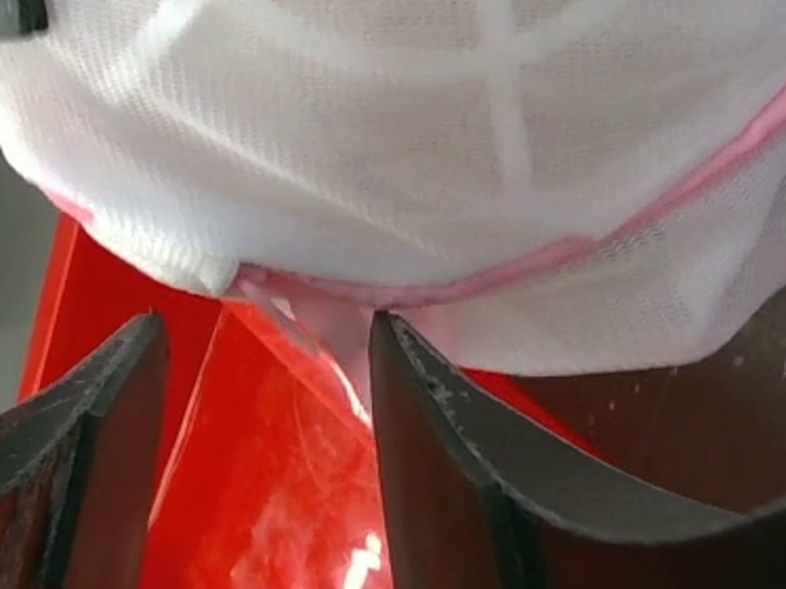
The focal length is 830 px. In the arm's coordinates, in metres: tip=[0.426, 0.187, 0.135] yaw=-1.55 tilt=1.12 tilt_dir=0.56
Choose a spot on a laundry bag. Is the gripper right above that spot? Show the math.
Laundry bag: pixel (524, 28)
Spot straight below the gripper: (277, 330)
Error right in the image: about 0.048 m
Error up in the image: about 0.048 m
Image right, in the arm's axes = (cos(yaw), sin(yaw)) = (cos(-1.55), sin(-1.55)) = (0.021, -1.000)
Image up, in the arm's axes = (-sin(yaw), cos(yaw)) = (1.000, 0.021)
Move = error right * image right + error up * image up = 0.048 * (0.021, -1.000) + 0.048 * (1.000, 0.021) = (0.049, -0.047) m
Goal = tip + move = (0.426, 0.187) + (0.049, -0.047) = (0.475, 0.140) m
Distance to move = sqrt(0.049^2 + (-0.047)^2) = 0.068 m
Lined up (within 0.02 m)? 0.068 >= 0.02, so no
